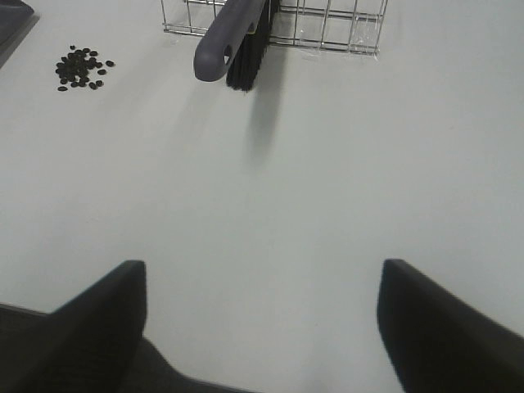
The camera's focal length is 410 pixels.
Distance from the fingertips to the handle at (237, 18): 0.317 m.
